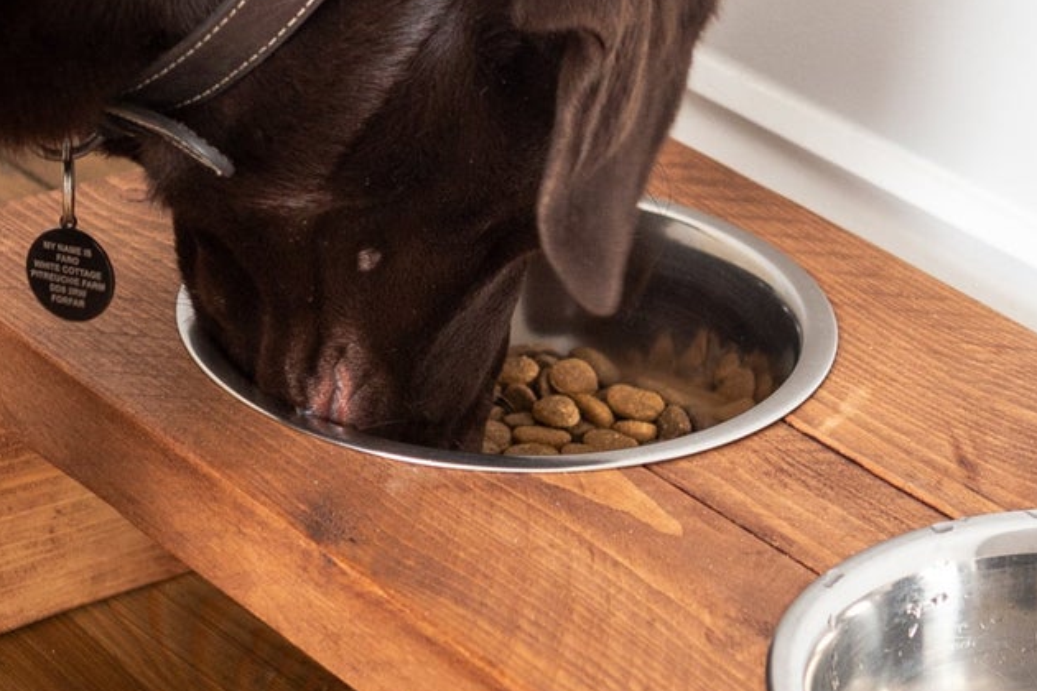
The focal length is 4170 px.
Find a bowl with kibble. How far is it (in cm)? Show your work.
Pixel: (626, 362)
Edges: (255, 410), (830, 315)
Size in pixels = √((830 − 255)² + (410 − 315)²) = 583 px
True size ≈ 17.9 cm
Distance = focal length × true size ÷ size in pixels = 4170 × 17.9 ÷ 583 = 128.0 cm
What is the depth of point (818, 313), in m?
1.237
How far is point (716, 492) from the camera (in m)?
1.141
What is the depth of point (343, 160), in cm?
110.7
